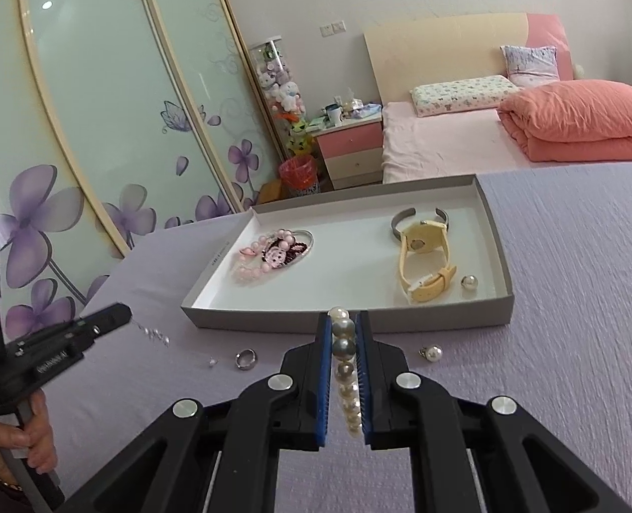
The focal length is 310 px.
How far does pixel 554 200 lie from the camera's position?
0.293m

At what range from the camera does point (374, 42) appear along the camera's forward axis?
1677 mm

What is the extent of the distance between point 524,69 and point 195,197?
2145 millimetres

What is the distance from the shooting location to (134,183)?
44.35 inches

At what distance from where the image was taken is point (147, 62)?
113.7 cm

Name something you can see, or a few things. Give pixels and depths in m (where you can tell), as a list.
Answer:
- white pearl bracelet (348, 370)
- silver ring (247, 360)
- pearl earring (432, 353): 0.211 m
- silver bangle (418, 219)
- chain (154, 335)
- yellow watch (425, 265): 0.293 m

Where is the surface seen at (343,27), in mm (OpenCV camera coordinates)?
(150, -1570, 1696)

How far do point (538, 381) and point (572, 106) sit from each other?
1.102m

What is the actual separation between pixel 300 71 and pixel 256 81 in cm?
33.9

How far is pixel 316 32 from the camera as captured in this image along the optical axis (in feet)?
5.768

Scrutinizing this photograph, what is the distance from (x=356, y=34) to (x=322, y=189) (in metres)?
1.165

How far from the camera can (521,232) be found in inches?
10.92

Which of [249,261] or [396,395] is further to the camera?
[249,261]

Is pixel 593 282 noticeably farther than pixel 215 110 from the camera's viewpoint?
No

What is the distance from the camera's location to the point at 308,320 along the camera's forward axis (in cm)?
25.9

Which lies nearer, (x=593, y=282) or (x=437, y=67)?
(x=593, y=282)

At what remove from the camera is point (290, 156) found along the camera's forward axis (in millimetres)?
2334

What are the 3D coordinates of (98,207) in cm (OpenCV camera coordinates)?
(-79.2, -16.5, 90.9)
